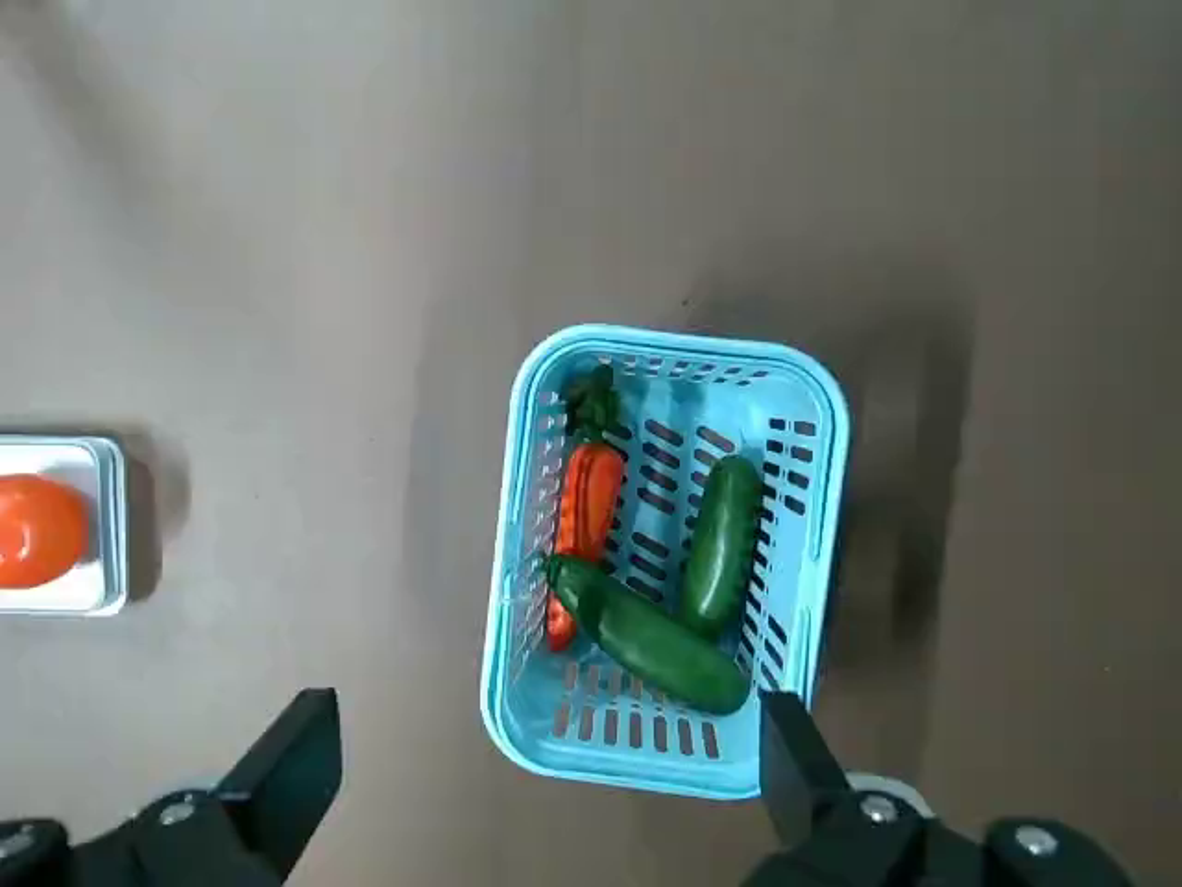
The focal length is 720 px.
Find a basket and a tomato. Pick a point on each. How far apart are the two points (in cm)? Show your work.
Basket: pixel (675, 348), depth ≈ 41.6 cm
Tomato: pixel (39, 527), depth ≈ 51.4 cm
Offset in the image plane ≈ 46.4 cm
Depth offset = 51.4 - 41.6 = 9.8 cm
Total distance = sqrt(offset in the image plane^2 + depth offset^2) = sqrt(46.4^2 + 9.8^2) = 47.4 cm
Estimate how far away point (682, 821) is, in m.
0.59
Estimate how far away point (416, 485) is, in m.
0.59
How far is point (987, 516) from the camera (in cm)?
56.4
